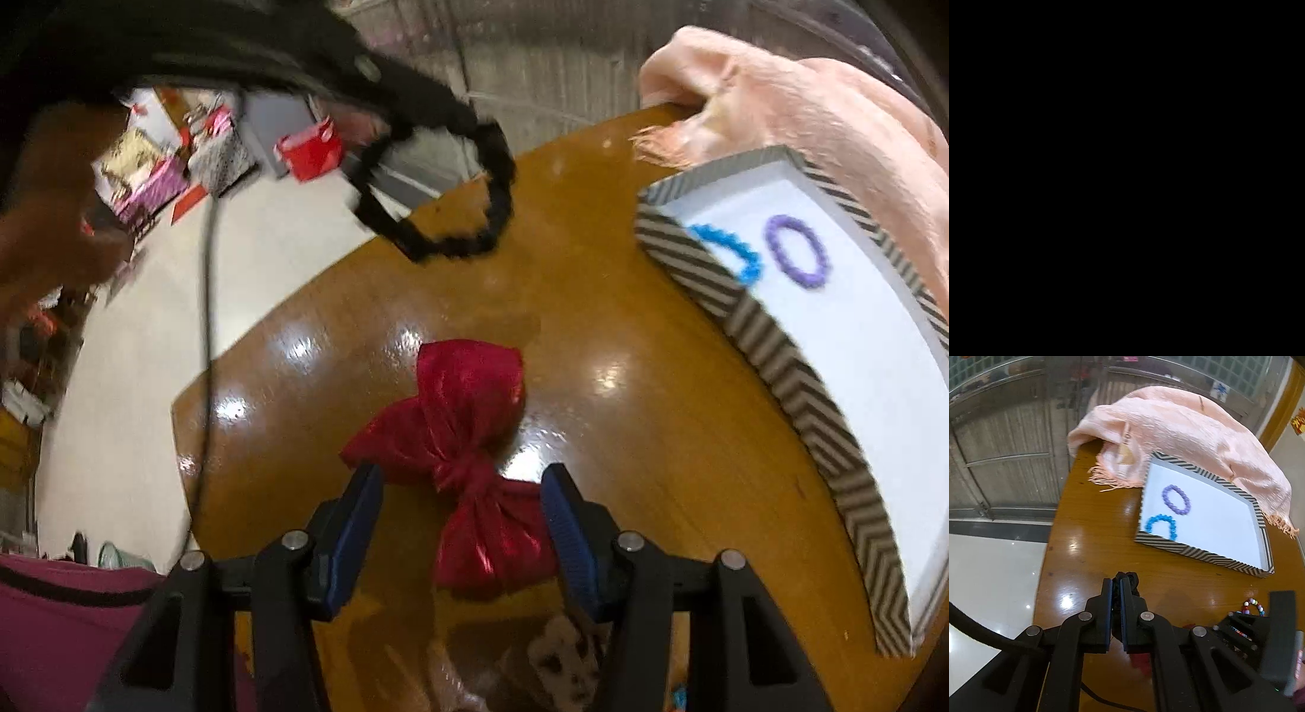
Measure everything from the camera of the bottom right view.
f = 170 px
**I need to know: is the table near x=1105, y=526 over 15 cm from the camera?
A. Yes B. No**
A

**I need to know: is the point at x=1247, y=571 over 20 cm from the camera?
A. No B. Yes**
B

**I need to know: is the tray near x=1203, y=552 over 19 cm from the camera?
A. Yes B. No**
A

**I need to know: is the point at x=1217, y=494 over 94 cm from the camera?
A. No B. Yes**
A

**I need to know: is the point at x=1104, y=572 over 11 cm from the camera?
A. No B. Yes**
B

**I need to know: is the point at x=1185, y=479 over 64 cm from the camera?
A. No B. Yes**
A

